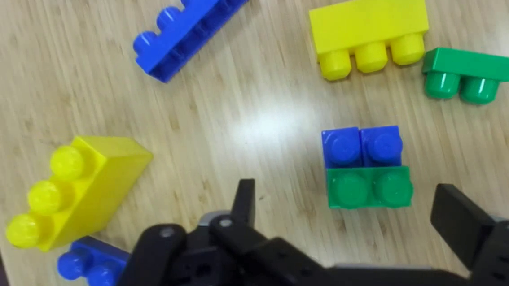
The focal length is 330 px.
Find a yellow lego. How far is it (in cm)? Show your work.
Position in the image: (368, 24)
Edge pixels: (315, 45), (427, 21)
Apparent span = sqrt((427 - 315)^2 + (45 - 21)^2) = 115 px
Actual span ≈ 9.5 cm
Distance = focal length * actual span / apparent span = 330 * 9.5 / 115 = 27.3 cm
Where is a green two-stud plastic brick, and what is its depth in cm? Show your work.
Position in the image: (473, 71)
Edge pixels: (463, 100), (471, 52)
Apparent span = sqrt((471 - 463)^2 + (100 - 52)^2) = 49 px
Actual span ≈ 4.2 cm
Distance = focal length * actual span / apparent span = 330 * 4.2 / 49 = 28.3 cm
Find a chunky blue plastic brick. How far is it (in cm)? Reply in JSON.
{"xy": [94, 260], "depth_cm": 32.8}
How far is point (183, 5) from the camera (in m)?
0.30
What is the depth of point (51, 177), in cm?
25.7
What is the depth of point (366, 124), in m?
0.31
